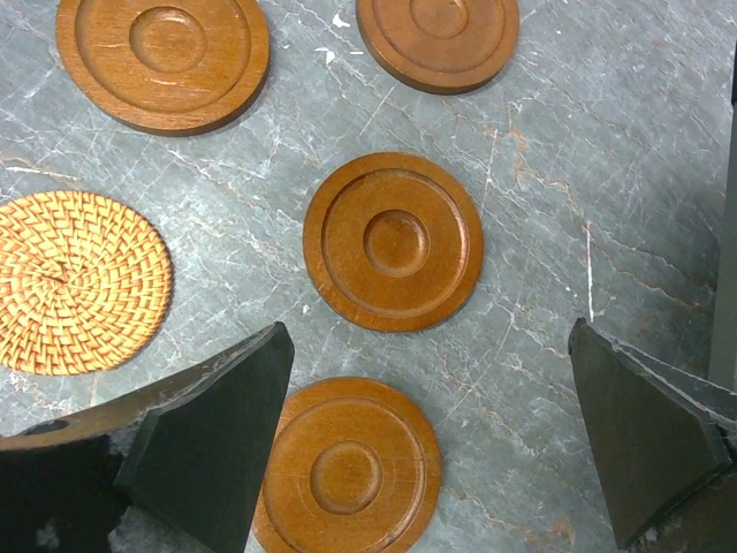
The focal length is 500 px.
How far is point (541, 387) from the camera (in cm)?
32.1
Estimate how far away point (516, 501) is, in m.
0.309
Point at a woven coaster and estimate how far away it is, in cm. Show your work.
Pixel: (62, 273)
Endpoints: (60, 191), (60, 375)
Apparent span = 375 - 191 = 184 px
Physical span ≈ 9.6 cm
Distance = focal length * physical span / apparent span = 500 * 9.6 / 184 = 26.1 cm
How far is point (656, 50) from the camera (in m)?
0.375
